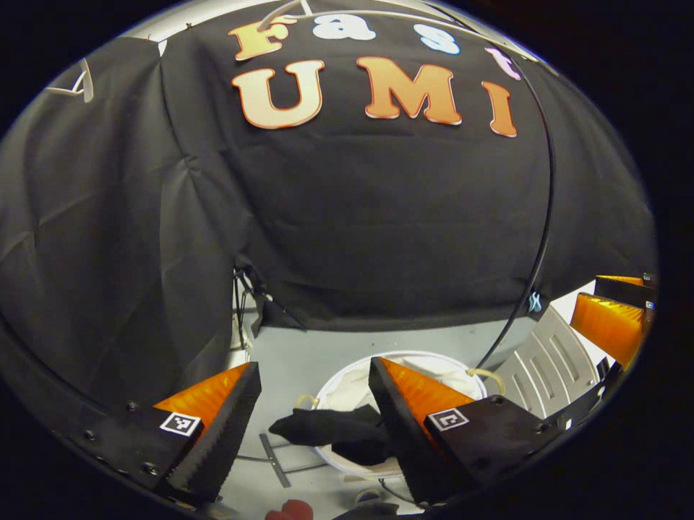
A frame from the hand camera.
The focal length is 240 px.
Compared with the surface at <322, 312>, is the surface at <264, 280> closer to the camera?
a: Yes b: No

a

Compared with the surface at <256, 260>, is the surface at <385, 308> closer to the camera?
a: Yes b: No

b

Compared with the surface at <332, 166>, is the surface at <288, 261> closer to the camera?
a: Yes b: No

b

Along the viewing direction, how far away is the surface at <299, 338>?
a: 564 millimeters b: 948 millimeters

b

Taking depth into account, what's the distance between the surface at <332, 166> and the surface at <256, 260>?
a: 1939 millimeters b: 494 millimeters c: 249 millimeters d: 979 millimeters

b

